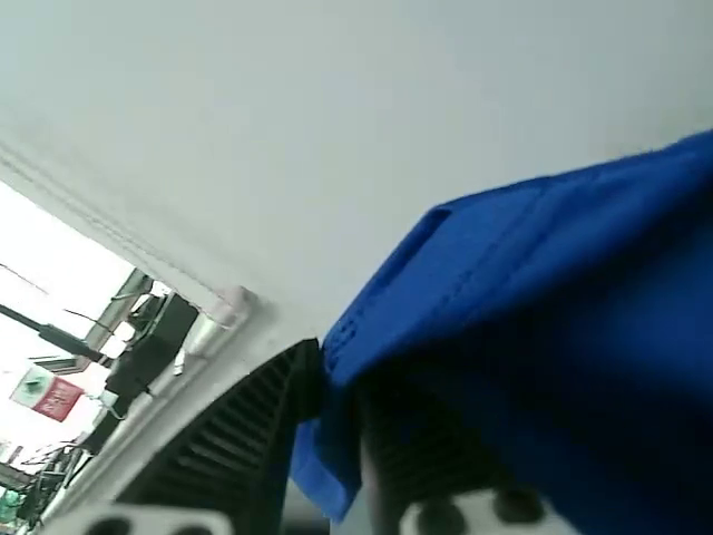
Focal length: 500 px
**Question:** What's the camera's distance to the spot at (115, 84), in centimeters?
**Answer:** 58.2 centimeters.

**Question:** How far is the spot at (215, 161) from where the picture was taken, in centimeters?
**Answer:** 60.4 centimeters.

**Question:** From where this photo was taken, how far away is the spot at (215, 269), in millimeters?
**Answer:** 682 millimeters.

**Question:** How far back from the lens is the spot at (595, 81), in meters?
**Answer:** 0.485 meters.

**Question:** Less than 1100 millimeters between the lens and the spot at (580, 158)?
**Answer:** Yes.

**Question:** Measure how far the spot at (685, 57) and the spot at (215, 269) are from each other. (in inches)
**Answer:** 22.6 inches.

